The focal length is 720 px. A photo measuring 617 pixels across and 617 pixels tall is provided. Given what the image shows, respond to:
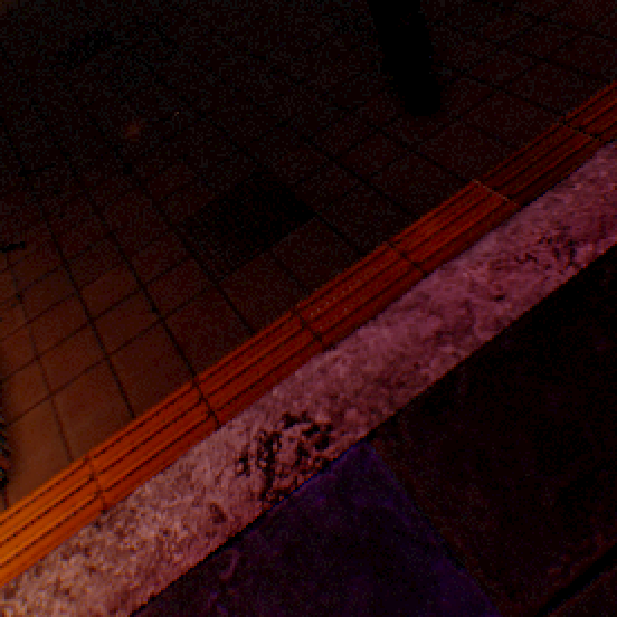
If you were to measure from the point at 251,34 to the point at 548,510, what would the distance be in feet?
12.8

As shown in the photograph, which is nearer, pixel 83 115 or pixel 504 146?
pixel 504 146

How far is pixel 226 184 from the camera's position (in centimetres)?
387

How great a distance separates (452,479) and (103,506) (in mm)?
1268

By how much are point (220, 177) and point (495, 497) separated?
2279 millimetres

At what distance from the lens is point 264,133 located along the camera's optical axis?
13.4 feet

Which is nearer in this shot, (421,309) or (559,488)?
(559,488)

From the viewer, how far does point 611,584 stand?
7.34 ft

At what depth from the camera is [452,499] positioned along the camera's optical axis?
241 cm

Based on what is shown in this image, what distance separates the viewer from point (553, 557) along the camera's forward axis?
2.28 m

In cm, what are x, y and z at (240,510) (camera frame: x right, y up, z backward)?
(-24, -64, -251)

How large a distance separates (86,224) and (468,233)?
87.9 inches

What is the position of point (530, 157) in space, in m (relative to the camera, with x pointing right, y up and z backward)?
(0.99, 0.69, -3.20)

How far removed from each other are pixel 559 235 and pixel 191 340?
158 cm

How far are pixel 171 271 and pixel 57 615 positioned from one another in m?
1.57

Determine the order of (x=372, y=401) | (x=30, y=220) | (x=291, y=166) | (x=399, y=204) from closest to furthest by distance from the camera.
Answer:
(x=372, y=401)
(x=399, y=204)
(x=291, y=166)
(x=30, y=220)

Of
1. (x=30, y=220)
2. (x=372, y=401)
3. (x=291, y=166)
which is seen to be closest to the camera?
(x=372, y=401)

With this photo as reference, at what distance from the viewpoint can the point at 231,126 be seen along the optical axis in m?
4.26

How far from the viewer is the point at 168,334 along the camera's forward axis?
326 cm

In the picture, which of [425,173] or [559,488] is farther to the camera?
[425,173]

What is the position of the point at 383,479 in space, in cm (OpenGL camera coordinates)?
(23, -52, -247)

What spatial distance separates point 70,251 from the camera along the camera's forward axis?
3.95 m

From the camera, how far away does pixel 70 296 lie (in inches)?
145
